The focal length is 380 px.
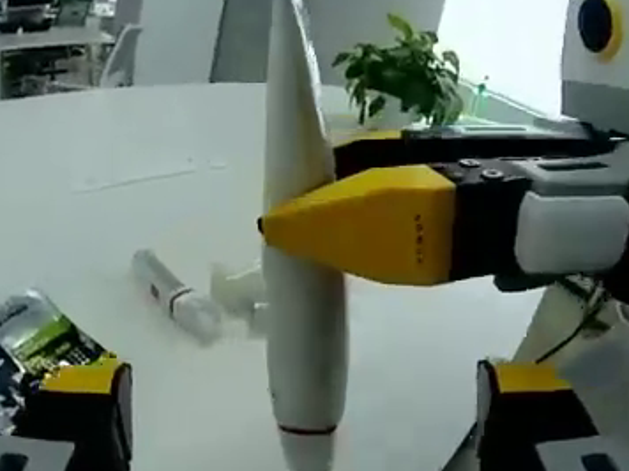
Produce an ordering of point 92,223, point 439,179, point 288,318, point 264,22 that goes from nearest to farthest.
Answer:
point 439,179, point 288,318, point 92,223, point 264,22

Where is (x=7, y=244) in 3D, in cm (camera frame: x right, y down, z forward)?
(-38.4, 2.4, 35.4)

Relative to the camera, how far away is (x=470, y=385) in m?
0.358

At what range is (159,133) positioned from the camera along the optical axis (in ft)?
2.443

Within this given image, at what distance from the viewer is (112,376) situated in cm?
8.7

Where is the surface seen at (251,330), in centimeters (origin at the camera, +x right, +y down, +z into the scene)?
(-6.3, 9.8, 37.0)

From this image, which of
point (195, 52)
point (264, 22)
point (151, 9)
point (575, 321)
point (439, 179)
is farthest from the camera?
point (264, 22)

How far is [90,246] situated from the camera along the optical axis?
1.331ft

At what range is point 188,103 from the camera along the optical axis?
0.974 metres

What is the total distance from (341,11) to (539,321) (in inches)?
106.10

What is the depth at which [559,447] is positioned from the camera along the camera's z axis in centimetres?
5.9

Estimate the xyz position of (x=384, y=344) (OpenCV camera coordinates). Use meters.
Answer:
(0.076, 0.121, 0.392)

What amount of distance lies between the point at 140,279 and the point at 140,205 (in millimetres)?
167

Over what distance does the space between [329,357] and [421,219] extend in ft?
0.196

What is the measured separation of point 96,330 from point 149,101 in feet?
2.659

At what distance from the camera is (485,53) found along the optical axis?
208.6cm

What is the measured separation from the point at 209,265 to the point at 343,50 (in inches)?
110.48

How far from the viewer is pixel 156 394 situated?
0.280 m

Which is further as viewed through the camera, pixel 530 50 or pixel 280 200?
pixel 530 50

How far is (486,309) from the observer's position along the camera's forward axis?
18.77 inches

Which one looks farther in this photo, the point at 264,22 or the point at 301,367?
the point at 264,22

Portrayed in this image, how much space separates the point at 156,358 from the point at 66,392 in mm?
257
